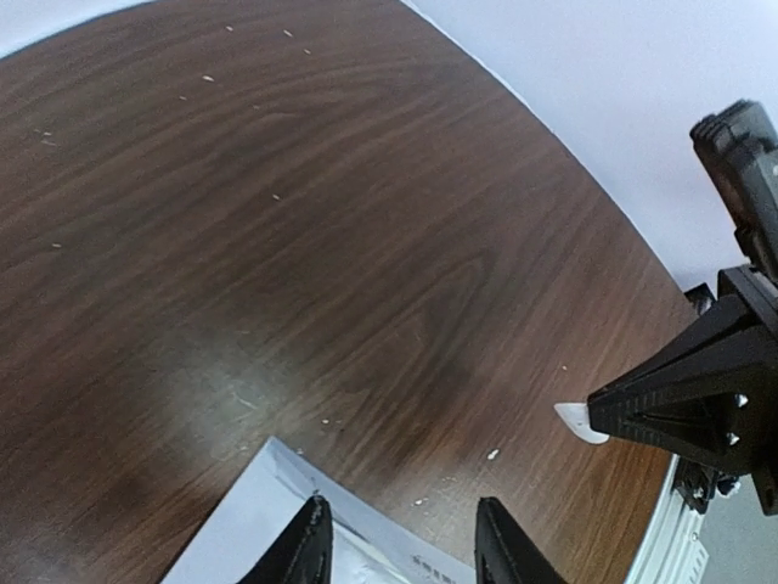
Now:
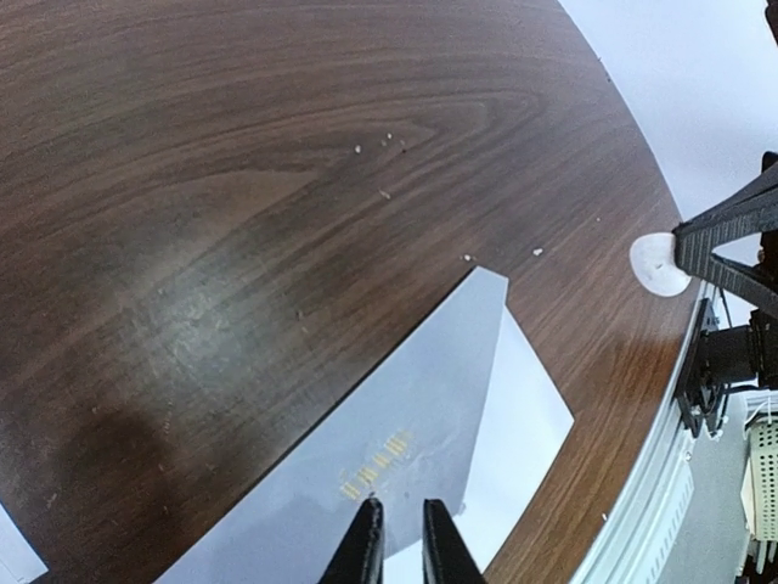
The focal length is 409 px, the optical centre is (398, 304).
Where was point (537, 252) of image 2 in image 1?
[493, 455]
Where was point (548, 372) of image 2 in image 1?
hidden
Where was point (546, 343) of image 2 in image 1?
hidden
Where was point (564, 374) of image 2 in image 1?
hidden
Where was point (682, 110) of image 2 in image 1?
[650, 164]
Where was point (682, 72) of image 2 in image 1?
[642, 122]
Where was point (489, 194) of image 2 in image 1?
[434, 425]
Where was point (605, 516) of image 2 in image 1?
out of view
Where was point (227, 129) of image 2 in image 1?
[192, 479]
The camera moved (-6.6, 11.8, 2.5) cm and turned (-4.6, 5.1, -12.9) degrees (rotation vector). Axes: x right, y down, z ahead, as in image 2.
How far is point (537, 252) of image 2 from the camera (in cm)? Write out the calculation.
Same point in image 1: (493, 455)
Lens distortion: too large to triangulate
Depth ≈ 23.7 cm
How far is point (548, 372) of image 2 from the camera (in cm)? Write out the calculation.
Same point in image 1: hidden, so can't triangulate
Depth ≈ 21.9 cm
